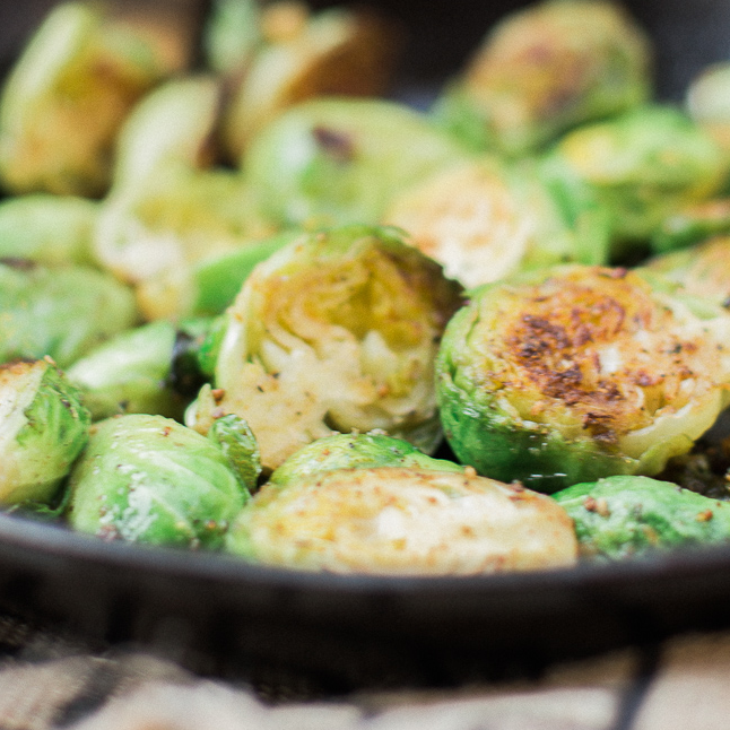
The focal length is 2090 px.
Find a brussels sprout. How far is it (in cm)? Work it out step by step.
Position in the image: (405, 526)
Opposite edges: (234, 526), (574, 532)
Span in pixels = sqrt((574 - 234)**2 + (532 - 526)**2) = 340 px
True span ~ 4.1 cm
Distance from the camera = focal length * true span / span in pixels = 2090 * 4.1 / 340 = 25.2 cm
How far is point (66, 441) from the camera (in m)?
0.28
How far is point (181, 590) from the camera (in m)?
0.23
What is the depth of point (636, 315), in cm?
28.5
